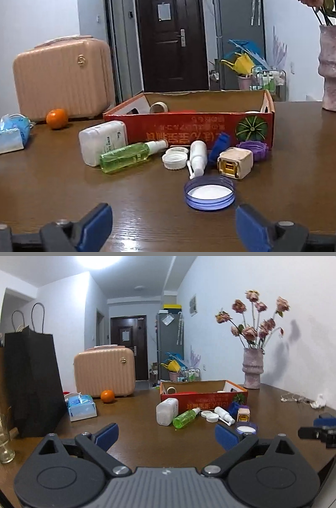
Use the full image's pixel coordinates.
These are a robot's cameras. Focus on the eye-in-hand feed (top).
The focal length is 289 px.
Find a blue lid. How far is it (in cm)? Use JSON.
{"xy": [209, 192], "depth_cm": 38.2}
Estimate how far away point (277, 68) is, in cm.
247.8
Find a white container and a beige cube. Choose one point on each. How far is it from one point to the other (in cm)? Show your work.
White container: at (102, 142), depth: about 49.4 cm
Beige cube: at (234, 163), depth: about 40.8 cm
Offset in the image plane: about 21.5 cm
Depth offset = 49.4 - 40.8 = 8.6 cm
Total distance = sqrt(offset in the image plane^2 + depth offset^2) = sqrt(21.5^2 + 8.6^2) = 23.2 cm
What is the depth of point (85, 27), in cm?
294.2
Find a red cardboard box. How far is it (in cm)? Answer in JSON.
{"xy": [186, 131], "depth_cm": 52.9}
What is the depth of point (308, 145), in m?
0.514
